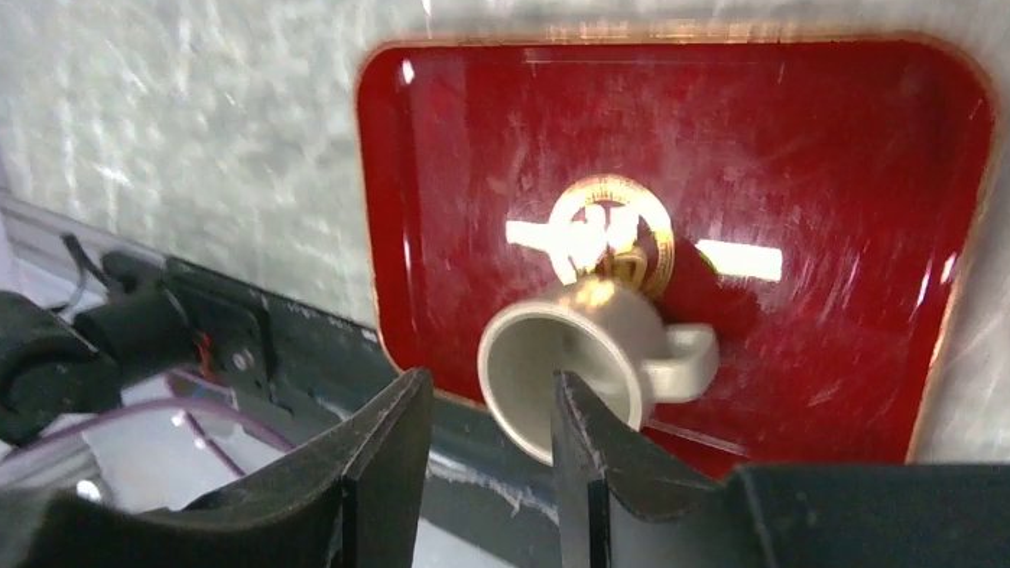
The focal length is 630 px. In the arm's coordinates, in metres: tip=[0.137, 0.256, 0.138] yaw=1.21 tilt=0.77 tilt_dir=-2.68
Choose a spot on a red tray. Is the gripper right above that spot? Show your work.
Red tray: pixel (788, 175)
Spot straight below the gripper: (686, 253)
Error right in the image ≈ 0.032 m
Error up in the image ≈ 0.034 m
Image right, in the arm's axes = (cos(yaw), sin(yaw)) = (cos(1.21), sin(1.21)) = (0.353, 0.936)
Image up, in the arm's axes = (-sin(yaw), cos(yaw)) = (-0.936, 0.353)
Move = error right × image right + error up × image up = 0.032 × (0.353, 0.936) + 0.034 × (-0.936, 0.353) = (-0.021, 0.042) m
Target = tip + move = (0.137, 0.256) + (-0.021, 0.042) = (0.116, 0.298) m
Distance to move = √((-0.021)² + 0.042²) = 0.047 m
Lined up (within 0.02 m)? 0.047 ≥ 0.02, so no
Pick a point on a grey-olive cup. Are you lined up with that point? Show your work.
Grey-olive cup: pixel (528, 349)
Spot straight below the gripper: (686, 253)
Error right in the image ≈ -0.052 m
Error up in the image ≈ -0.042 m
Image right, in the arm's axes = (cos(yaw), sin(yaw)) = (cos(1.21), sin(1.21)) = (0.353, 0.936)
Image up, in the arm's axes = (-sin(yaw), cos(yaw)) = (-0.936, 0.353)
Move = error right × image right + error up × image up = -0.052 × (0.353, 0.936) + (-0.042) × (-0.936, 0.353) = (0.021, -0.063) m
Target = tip + move = (0.137, 0.256) + (0.021, -0.063) = (0.158, 0.193) m
Distance to move = √(0.021² + (-0.063)²) = 0.066 m
Lined up (within 0.02 m)? 0.066 ≥ 0.02, so no
